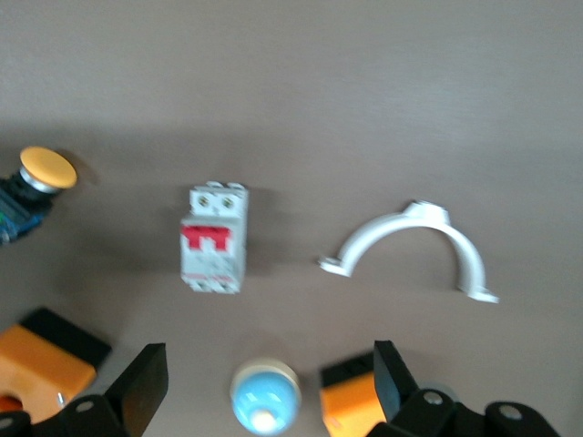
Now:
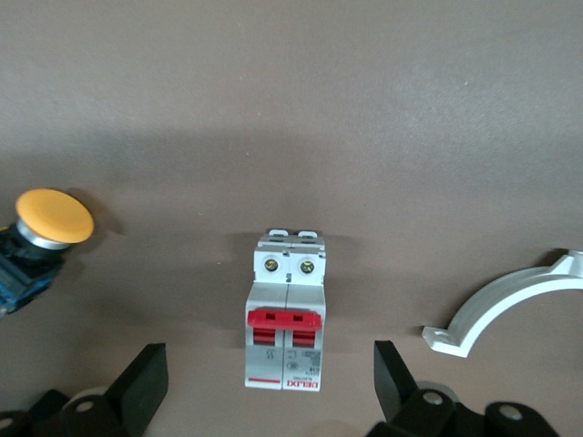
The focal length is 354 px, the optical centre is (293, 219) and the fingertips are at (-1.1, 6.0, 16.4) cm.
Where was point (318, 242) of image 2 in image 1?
[240, 190]
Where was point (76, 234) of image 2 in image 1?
[63, 181]
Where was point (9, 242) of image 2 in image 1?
[13, 184]
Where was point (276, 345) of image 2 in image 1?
[204, 252]
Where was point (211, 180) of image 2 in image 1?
[166, 146]
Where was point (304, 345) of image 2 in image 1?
[223, 252]
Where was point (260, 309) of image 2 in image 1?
[190, 225]
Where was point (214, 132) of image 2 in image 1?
[169, 111]
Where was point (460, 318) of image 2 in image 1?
[344, 248]
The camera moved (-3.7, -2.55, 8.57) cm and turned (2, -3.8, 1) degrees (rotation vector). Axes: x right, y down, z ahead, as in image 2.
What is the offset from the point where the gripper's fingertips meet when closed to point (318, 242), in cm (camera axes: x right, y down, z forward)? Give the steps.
Same point in image 1: (240, 190)
Lens distortion: small
Corrected for the turn = (240, 190) rotated by (-2, 3.8, -1) degrees = (264, 203)
Disparity in x = 264 - 318 = -54 px
Pixels from centre = 264 - 293 = -29 px
Depth = (focal length * move right - pixels from centre * move ahead) / disparity = (354 * (-3.7) - (-29) * 8.57) / (-54) = (-1309.8 - (-248.53)) / (-54) = -1061.27 / (-54) = 19.7 cm
Right of the camera = (x - centre x) * depth / focal length = (318 - 293) * 19.7 / 354 = 1.4 cm
Down from the camera = (y - centre y) * depth / focal length = (242 - 219) * 19.7 / 354 = 1.3 cm
From the fingertips = (right, down, depth) - fingertips = (1.4, 1.3, 19.7) - (-1.1, 6.0, 16.4) = (2.5, -4.7, 3.3) cm
Would closing now pinch that exact spot? no
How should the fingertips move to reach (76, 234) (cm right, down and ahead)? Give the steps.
Same point in image 1: (63, 181)
Lens distortion: small
Corrected for the turn = (63, 181) rotated by (-2, 3.8, -1) degrees = (95, 198)
Disparity in y = 198 - 234 = -36 px
Pixels from centre = 198 - 219 = -21 px
Depth = (focal length * move down - pixels from centre * move ahead) / disparity = (354 * (-2.55) - (-21) * 8.57) / (-36) = (-902.7 - (-179.97)) / (-36) = -722.73 / (-36) = 20.1 cm
Right of the camera ≈ -12.5 cm
Down from the camera ≈ 0.8 cm
From the fingertips = (right, down, depth) - fingertips = (-12.5, 0.8, 20.1) - (-1.1, 6.0, 16.4) = (-11.4, -5.2, 3.7) cm
Would closing now pinch that exact spot? no
